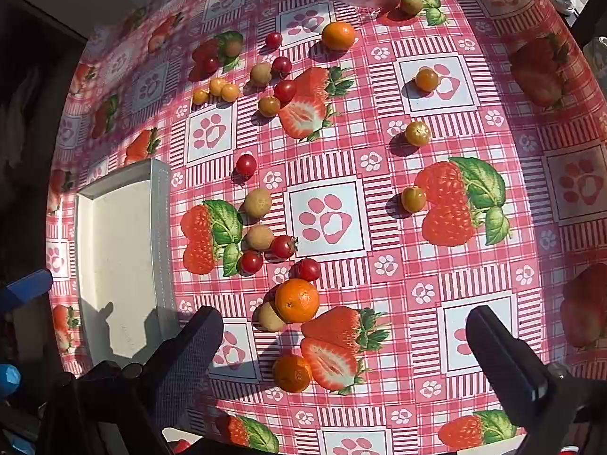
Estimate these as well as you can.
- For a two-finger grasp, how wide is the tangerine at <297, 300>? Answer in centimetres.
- 3.9 centimetres
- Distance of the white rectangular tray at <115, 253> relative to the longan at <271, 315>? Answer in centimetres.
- It's about 27.0 centimetres.
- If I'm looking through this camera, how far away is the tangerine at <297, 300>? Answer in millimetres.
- 233 millimetres.
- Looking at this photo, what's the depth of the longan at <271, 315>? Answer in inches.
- The camera is 9.7 inches from the longan at <271, 315>.
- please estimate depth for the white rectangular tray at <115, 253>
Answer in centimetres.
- Maybe 31.6 centimetres.
